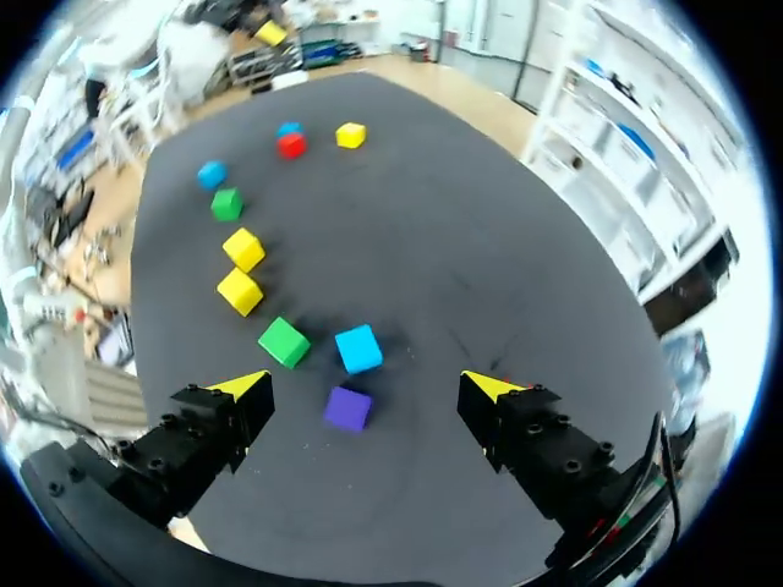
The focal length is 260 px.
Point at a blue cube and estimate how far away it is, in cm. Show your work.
Position in the image: (357, 345)
Edge pixels: (353, 330), (366, 369)
Apparent span = sqrt((366 - 353)^2 + (369 - 330)^2) = 41 px
True span ≈ 3.4 cm
Depth = focal length * true span / apparent span = 260 * 3.4 / 41 = 21.6 cm
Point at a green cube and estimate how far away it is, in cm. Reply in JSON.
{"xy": [282, 341], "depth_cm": 20.0}
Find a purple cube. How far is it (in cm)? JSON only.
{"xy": [346, 412], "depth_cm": 17.6}
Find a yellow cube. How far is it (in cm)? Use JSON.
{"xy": [237, 287], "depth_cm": 21.9}
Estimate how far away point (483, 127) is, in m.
1.871
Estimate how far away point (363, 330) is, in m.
0.208
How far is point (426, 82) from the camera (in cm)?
236.8
